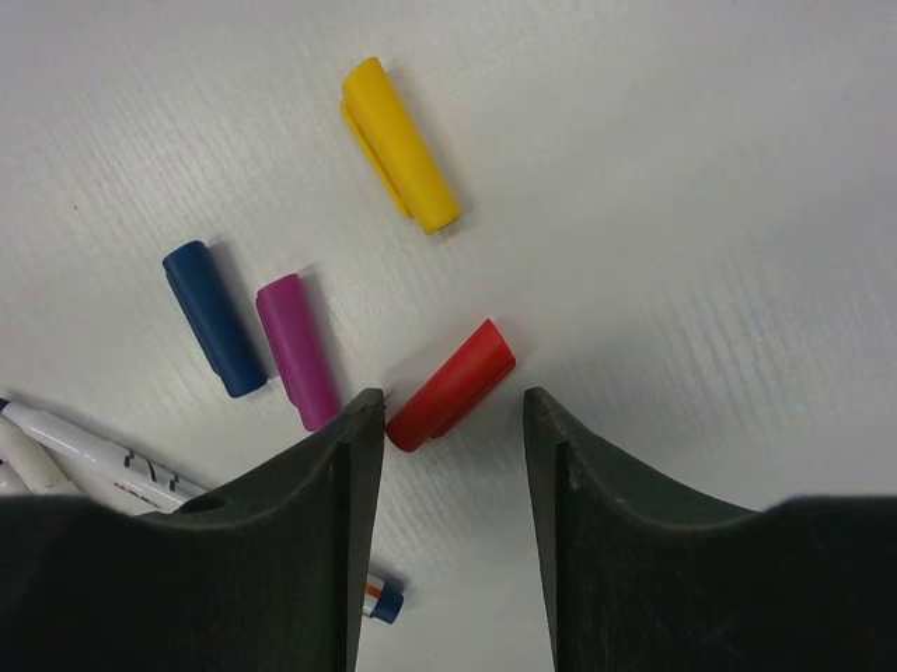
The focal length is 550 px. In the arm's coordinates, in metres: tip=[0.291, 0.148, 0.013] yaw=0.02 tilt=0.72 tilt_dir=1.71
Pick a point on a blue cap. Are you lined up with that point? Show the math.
Blue cap: at (213, 318)
Going straight down, the gripper lands at: (453, 401)
Offset right in the picture ~ -0.062 m
Offset up in the picture ~ 0.023 m
Picture right, in the arm's axes = (cos(yaw), sin(yaw)) = (cos(0.02), sin(0.02)) = (1.000, 0.020)
Picture up, in the arm's axes = (-sin(yaw), cos(yaw)) = (-0.020, 1.000)
Move = offset right * picture right + offset up * picture up = -0.062 * (1.000, 0.020) + 0.023 * (-0.020, 1.000) = (-0.062, 0.022) m
Goal = tip + move = (0.291, 0.148) + (-0.062, 0.022) = (0.229, 0.170) m
Length of the move = sqrt((-0.062)**2 + 0.022**2) = 0.066 m
Lined up (within 0.02 m)? 0.066 >= 0.02, so no
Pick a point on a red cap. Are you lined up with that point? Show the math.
Red cap: at (449, 385)
Going straight down, the gripper lands at: (453, 401)
Offset right in the picture ~ 0.000 m
Offset up in the picture ~ 0.006 m
Picture right, in the arm's axes = (cos(yaw), sin(yaw)) = (cos(0.02), sin(0.02)) = (1.000, 0.020)
Picture up, in the arm's axes = (-sin(yaw), cos(yaw)) = (-0.020, 1.000)
Move = offset right * picture right + offset up * picture up = 0.000 * (1.000, 0.020) + 0.006 * (-0.020, 1.000) = (0.000, 0.006) m
Goal = tip + move = (0.291, 0.148) + (0.000, 0.006) = (0.291, 0.154) m
Length of the move = sqrt(0.000**2 + 0.006**2) = 0.006 m
Lined up (within 0.02 m)? 0.006 < 0.02, so yes
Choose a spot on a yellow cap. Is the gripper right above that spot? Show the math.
Yellow cap: at (400, 143)
Going straight down, the gripper lands at: (453, 401)
Offset right in the picture ~ -0.011 m
Offset up in the picture ~ 0.065 m
Picture right, in the arm's axes = (cos(yaw), sin(yaw)) = (cos(0.02), sin(0.02)) = (1.000, 0.020)
Picture up, in the arm's axes = (-sin(yaw), cos(yaw)) = (-0.020, 1.000)
Move = offset right * picture right + offset up * picture up = -0.011 * (1.000, 0.020) + 0.065 * (-0.020, 1.000) = (-0.012, 0.065) m
Goal = tip + move = (0.291, 0.148) + (-0.012, 0.065) = (0.279, 0.213) m
Length of the move = sqrt((-0.012)**2 + 0.065**2) = 0.066 m
Lined up (within 0.02 m)? 0.066 >= 0.02, so no
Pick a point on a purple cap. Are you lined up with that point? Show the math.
Purple cap: at (297, 350)
Going straight down, the gripper lands at: (453, 401)
Offset right in the picture ~ -0.039 m
Offset up in the picture ~ 0.015 m
Picture right, in the arm's axes = (cos(yaw), sin(yaw)) = (cos(0.02), sin(0.02)) = (1.000, 0.020)
Picture up, in the arm's axes = (-sin(yaw), cos(yaw)) = (-0.020, 1.000)
Move = offset right * picture right + offset up * picture up = -0.039 * (1.000, 0.020) + 0.015 * (-0.020, 1.000) = (-0.039, 0.014) m
Goal = tip + move = (0.291, 0.148) + (-0.039, 0.014) = (0.252, 0.162) m
Length of the move = sqrt((-0.039)**2 + 0.014**2) = 0.041 m
Lined up (within 0.02 m)? 0.041 >= 0.02, so no
